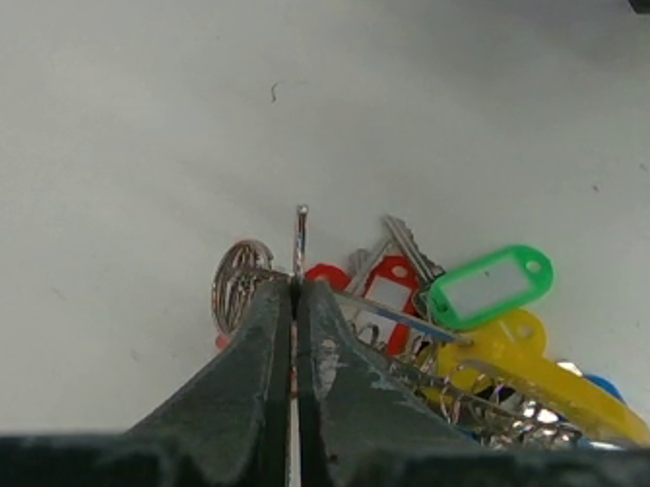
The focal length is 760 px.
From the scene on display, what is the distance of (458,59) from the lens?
320 millimetres

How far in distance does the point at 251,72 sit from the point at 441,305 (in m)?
0.135

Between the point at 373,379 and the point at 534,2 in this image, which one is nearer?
the point at 373,379

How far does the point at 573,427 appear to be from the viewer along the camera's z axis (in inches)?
9.80

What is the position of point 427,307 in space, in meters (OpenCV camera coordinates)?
(0.037, 0.023, 0.276)

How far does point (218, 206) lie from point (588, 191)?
145 millimetres

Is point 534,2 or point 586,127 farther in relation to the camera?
point 534,2

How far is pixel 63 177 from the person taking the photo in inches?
12.60

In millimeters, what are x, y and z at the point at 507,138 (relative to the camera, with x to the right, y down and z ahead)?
(73, -42, 303)

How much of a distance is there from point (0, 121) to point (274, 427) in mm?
299

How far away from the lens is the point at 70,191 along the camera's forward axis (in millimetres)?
317

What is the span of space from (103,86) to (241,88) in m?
0.064

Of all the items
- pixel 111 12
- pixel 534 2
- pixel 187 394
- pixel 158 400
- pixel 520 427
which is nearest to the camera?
pixel 187 394

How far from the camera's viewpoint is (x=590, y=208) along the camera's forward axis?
0.947 ft

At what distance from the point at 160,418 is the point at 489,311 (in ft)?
0.665

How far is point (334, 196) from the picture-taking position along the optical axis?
0.302m

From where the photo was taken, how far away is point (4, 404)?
0.937ft

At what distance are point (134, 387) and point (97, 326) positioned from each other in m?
0.029

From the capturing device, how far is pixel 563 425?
24.8cm

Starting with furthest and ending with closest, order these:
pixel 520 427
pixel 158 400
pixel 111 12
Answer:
pixel 111 12, pixel 158 400, pixel 520 427

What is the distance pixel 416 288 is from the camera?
0.282 metres

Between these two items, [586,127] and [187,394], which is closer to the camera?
[187,394]

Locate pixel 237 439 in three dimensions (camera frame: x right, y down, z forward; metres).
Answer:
(-0.009, 0.019, 0.076)
